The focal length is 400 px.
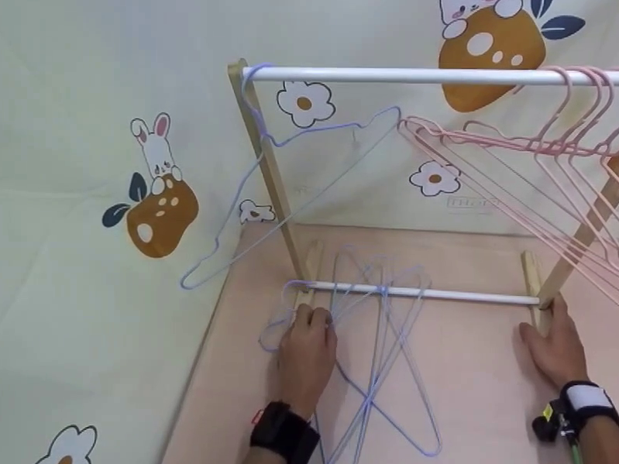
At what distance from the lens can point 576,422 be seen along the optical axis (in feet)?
1.60

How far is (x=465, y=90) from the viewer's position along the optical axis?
0.51 m

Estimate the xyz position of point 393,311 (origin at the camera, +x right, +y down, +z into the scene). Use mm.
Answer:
(152, 143, 718)

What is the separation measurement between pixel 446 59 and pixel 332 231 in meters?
0.42

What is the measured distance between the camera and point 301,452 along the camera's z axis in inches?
20.30

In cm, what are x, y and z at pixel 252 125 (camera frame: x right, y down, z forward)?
(-6.2, -11.9, 46.6)

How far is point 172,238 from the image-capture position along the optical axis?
2.059 ft

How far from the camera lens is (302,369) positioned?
54.7cm

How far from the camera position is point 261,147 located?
0.48 metres

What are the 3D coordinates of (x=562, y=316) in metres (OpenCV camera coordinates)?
(0.407, 0.135, 0.609)

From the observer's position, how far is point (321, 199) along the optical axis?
77.6 centimetres

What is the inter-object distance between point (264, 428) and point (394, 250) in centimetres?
42.2

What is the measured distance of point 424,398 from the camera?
62.0 centimetres

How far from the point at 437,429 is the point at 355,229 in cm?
40.4

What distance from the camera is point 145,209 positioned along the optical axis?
560 millimetres

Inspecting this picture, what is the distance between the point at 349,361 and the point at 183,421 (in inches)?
10.95
